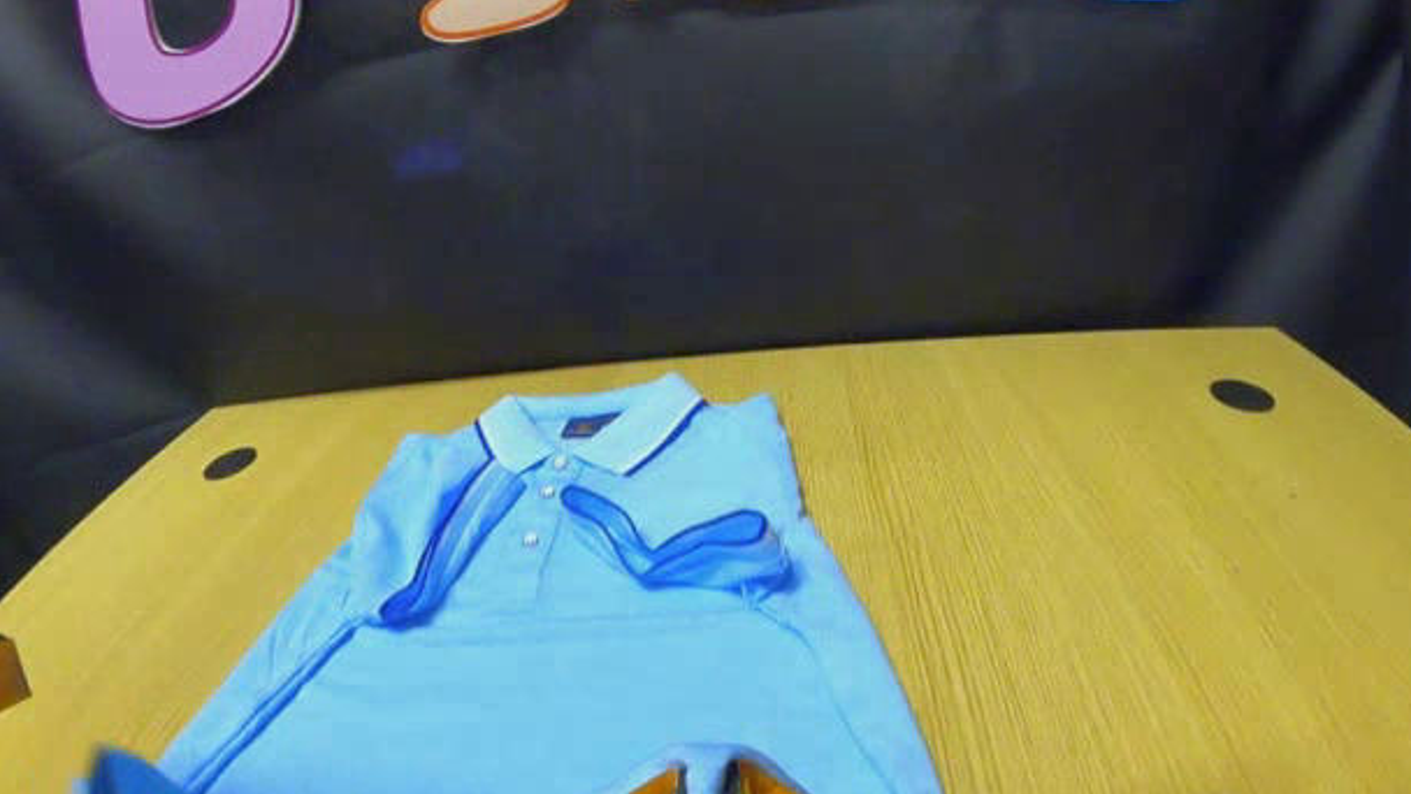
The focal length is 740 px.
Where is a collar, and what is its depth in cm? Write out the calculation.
Pixel: (523, 423)
Edges: (488, 446), (691, 417)
Size in the image = √((691 - 488)² + (446 - 417)²) = 205 px
Actual size ≈ 14.7 cm
Distance = focal length · actual size / size in the image = 740 · 14.7 / 205 = 53.1 cm
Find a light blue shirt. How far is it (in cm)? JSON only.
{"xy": [574, 625], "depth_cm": 34.8}
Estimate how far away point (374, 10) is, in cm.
42.9
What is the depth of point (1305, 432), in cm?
40.1
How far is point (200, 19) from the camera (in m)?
0.401
